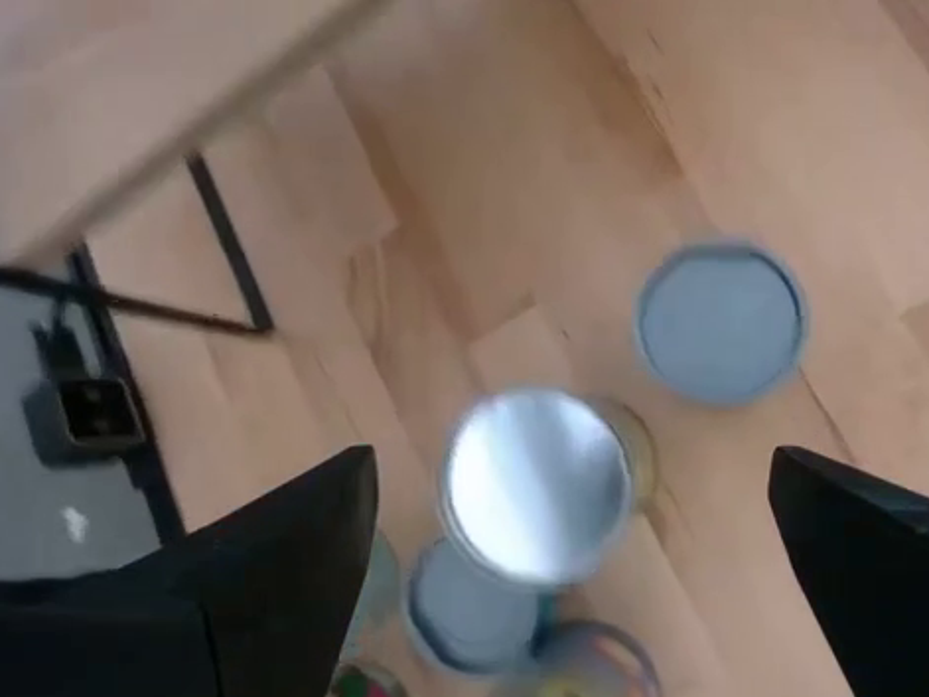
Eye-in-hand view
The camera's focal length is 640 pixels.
Operator: I need the offset from my fingertips to the can at [592, 672] along my own left/right, up/down and forward/back axes.
Options: 1 inch to the right, 5 inches down, 3 inches forward | 1 inch to the right, 5 inches up, 3 inches forward
Robot: 1 inch to the right, 5 inches down, 3 inches forward
